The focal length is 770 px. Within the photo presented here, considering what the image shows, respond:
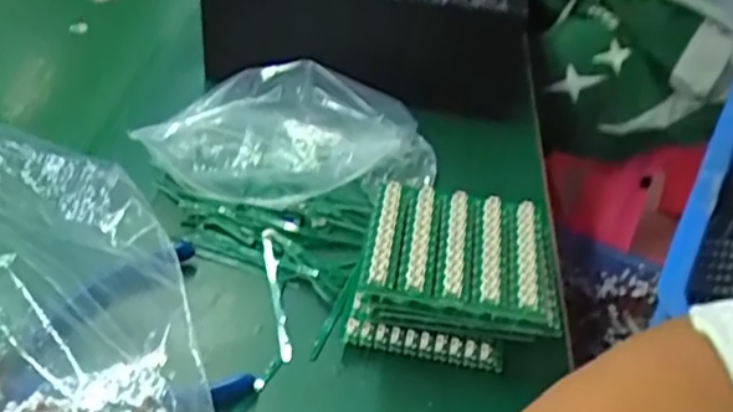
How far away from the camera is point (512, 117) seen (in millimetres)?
731

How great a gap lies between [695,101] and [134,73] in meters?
0.949

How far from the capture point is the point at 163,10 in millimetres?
1272

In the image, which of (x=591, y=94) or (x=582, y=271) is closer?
(x=582, y=271)

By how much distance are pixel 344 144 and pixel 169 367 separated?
193 millimetres

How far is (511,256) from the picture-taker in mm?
390

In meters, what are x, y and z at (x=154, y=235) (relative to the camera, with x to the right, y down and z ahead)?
(-0.106, 0.015, 0.383)

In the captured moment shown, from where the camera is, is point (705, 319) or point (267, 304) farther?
point (267, 304)

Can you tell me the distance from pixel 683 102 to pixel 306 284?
2.891ft

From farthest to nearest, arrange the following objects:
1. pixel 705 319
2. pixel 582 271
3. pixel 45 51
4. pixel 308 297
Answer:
1. pixel 45 51
2. pixel 582 271
3. pixel 308 297
4. pixel 705 319

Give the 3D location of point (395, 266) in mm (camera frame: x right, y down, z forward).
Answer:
(14, 30, 378)

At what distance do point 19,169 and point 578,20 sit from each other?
1.301 meters

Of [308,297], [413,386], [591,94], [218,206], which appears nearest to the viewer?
[413,386]

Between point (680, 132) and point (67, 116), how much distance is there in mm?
1127

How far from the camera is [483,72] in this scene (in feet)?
2.188

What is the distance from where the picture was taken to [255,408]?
366mm

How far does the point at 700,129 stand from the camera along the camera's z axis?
4.058ft

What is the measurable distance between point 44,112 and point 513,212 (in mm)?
1330

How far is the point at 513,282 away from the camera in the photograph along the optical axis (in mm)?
376

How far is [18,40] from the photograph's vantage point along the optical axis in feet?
4.854

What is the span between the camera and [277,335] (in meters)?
0.395

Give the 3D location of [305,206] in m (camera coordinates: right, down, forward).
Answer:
(-0.037, 0.000, 0.459)

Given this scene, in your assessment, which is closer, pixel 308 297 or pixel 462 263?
pixel 462 263
